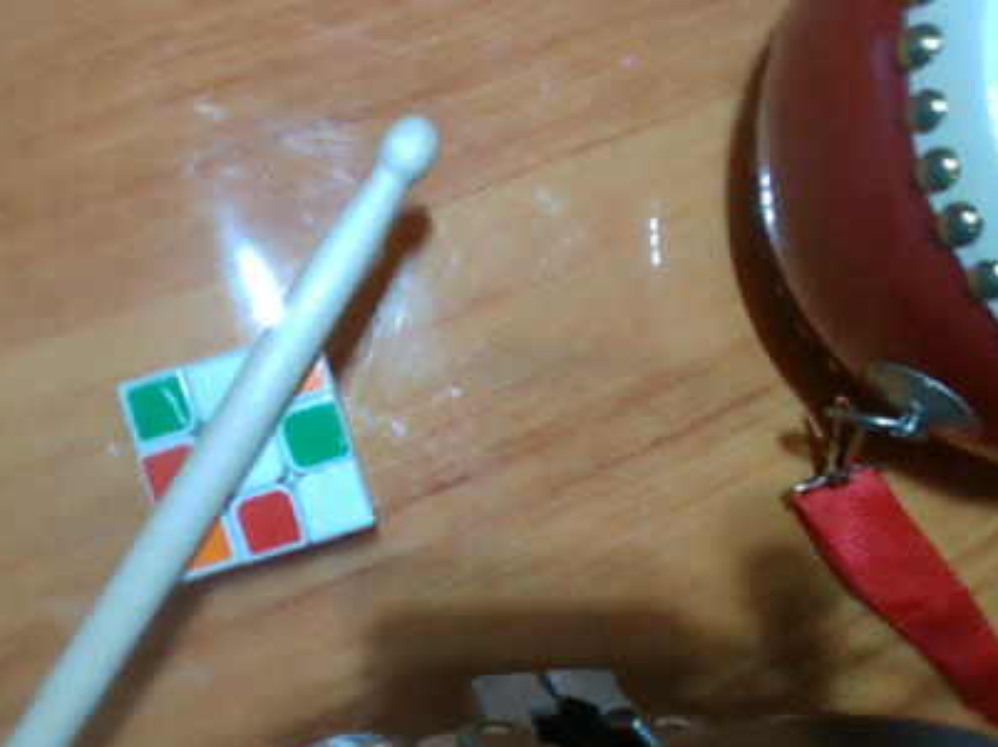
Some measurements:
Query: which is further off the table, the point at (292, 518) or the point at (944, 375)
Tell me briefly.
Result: Of the point at (292, 518) and the point at (944, 375), the point at (944, 375) is higher.
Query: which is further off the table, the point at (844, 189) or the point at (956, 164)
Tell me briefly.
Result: The one that's higher is the point at (956, 164).
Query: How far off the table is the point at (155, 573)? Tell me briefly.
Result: Measured up from the table, the point at (155, 573) is at 6.8 centimeters.
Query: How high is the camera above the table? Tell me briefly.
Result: The lens's height over the table is 34.8 centimeters.
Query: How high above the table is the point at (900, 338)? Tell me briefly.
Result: Relative to the table, the height of the point at (900, 338) is 7.4 centimeters.
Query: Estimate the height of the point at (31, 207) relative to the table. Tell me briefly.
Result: Measured up from the table, the point at (31, 207) is at 0.0 centimeters.
